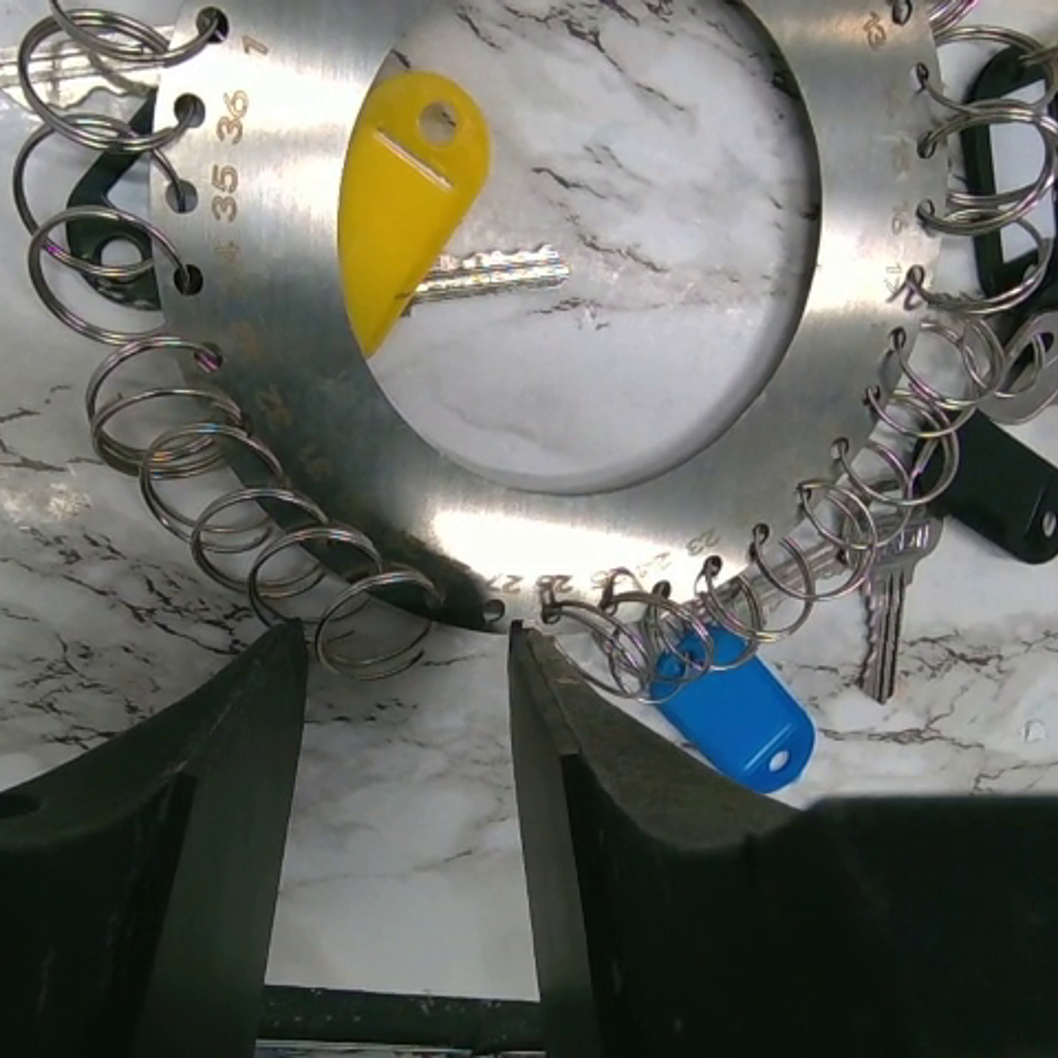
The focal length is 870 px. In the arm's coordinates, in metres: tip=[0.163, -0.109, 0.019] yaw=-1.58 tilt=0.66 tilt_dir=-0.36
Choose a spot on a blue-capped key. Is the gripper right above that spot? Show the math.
Blue-capped key: at (741, 717)
Spot straight below the gripper: (393, 628)
Error right in the image ≈ 0.072 m
Error up in the image ≈ -0.026 m
Image right, in the arm's axes = (cos(yaw), sin(yaw)) = (cos(-1.58), sin(-1.58)) = (-0.009, -1.000)
Image up, in the arm's axes = (-sin(yaw), cos(yaw)) = (1.000, -0.009)
Move = error right · image right + error up · image up = 0.072 · (-0.009, -1.000) + (-0.026) · (1.000, -0.009) = (-0.027, -0.072) m
New position = tip + move = (0.163, -0.109) + (-0.027, -0.072) = (0.136, -0.181) m
Distance to move = √((-0.027)² + (-0.072)²) = 0.077 m
Lined up (within 0.02 m)? 0.077 ≥ 0.02, so no
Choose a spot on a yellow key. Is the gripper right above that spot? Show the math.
Yellow key: at (419, 153)
Spot straight below the gripper: (393, 628)
Error right in the image ≈ 0.004 m
Error up in the image ≈ 0.079 m
Image right, in the arm's axes = (cos(yaw), sin(yaw)) = (cos(-1.58), sin(-1.58)) = (-0.009, -1.000)
Image up, in the arm's axes = (-sin(yaw), cos(yaw)) = (1.000, -0.009)
Move = error right · image right + error up · image up = 0.004 · (-0.009, -1.000) + 0.079 · (1.000, -0.009) = (0.079, -0.005) m
New position = tip + move = (0.163, -0.109) + (0.079, -0.005) = (0.242, -0.114) m
Distance to move = √(0.079² + (-0.005)²) = 0.079 m
Lined up (within 0.02 m)? 0.079 ≥ 0.02, so no
